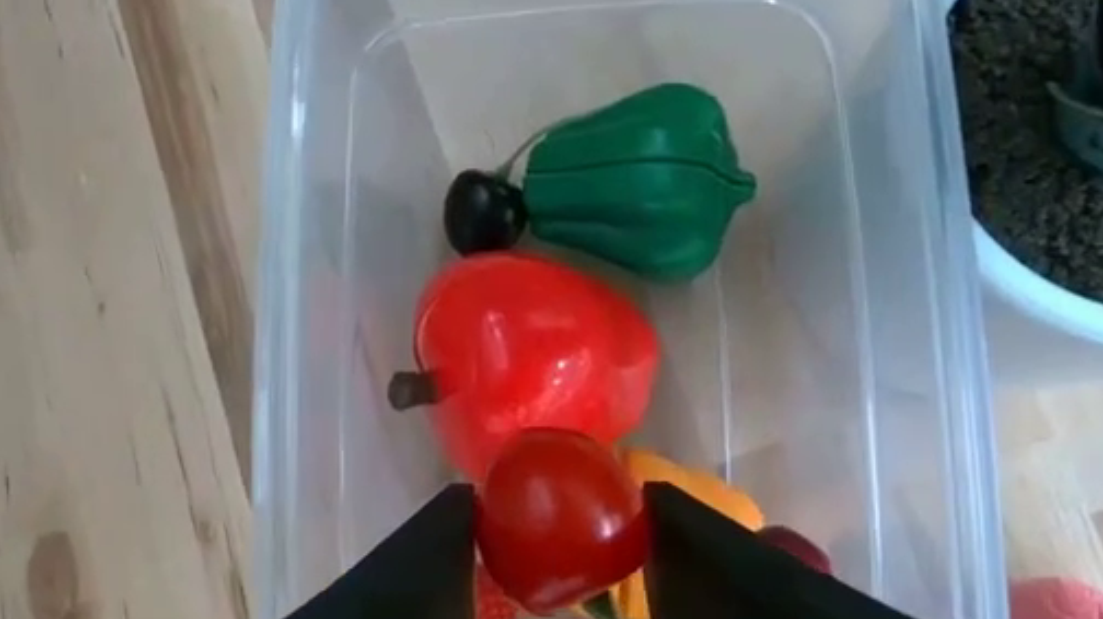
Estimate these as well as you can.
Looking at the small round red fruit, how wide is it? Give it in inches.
0.9 inches
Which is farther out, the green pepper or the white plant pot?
the green pepper
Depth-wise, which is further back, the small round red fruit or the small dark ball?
the small dark ball
